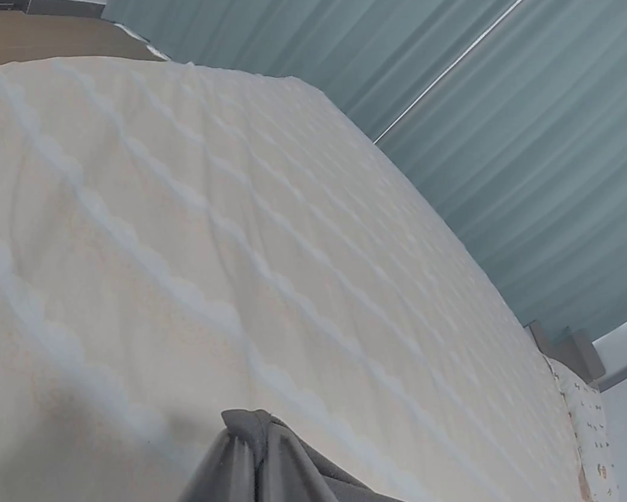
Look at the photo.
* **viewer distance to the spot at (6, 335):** 9.2 centimeters.
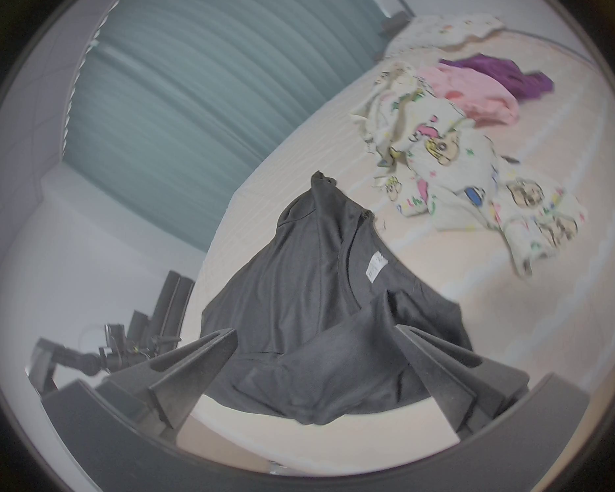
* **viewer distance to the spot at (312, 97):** 114.0 centimeters.
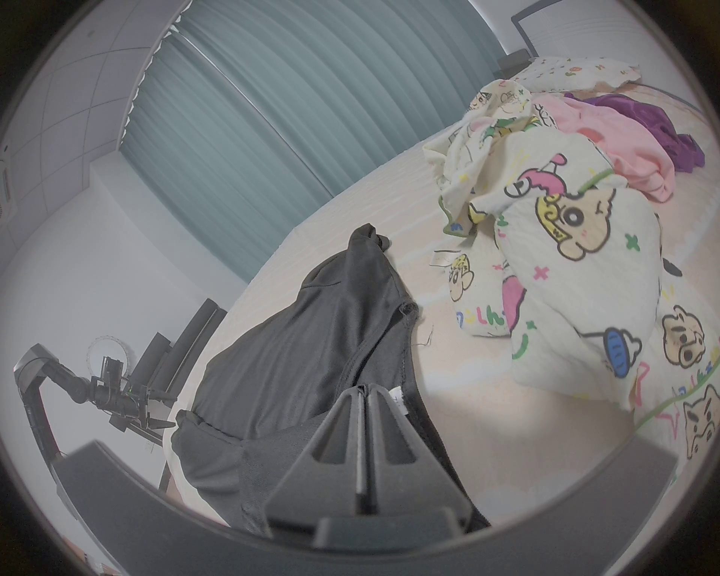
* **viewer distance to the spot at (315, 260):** 45.3 centimeters.
